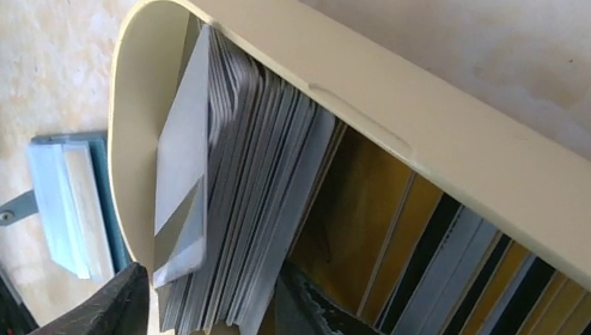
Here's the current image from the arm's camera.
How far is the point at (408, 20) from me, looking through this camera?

I'd say 13.4 cm.

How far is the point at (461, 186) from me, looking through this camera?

I'd say 7.9 cm.

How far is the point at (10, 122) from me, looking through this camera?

I'd say 44.2 cm.

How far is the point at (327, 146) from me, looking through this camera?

I'd say 12.8 cm.

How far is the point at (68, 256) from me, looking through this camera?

I'd say 36.0 cm.

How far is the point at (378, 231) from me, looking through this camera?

I'd say 14.5 cm.

